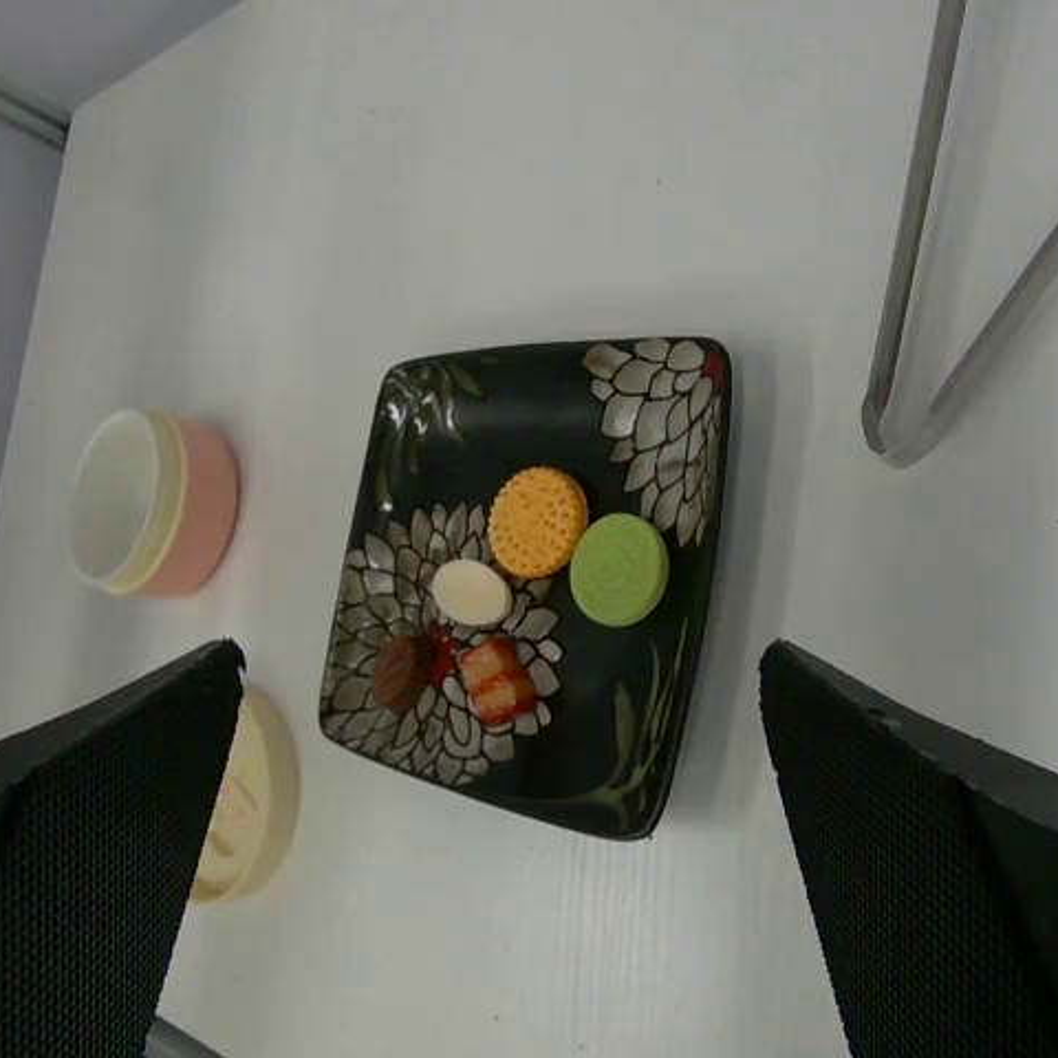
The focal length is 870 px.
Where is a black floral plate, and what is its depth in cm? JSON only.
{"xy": [631, 417], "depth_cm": 35.4}
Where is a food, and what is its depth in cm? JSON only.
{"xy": [543, 508], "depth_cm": 36.6}
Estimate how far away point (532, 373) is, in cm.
38.2
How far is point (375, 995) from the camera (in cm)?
39.8
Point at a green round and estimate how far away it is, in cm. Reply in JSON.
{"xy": [620, 556], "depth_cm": 33.9}
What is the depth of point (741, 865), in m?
0.306
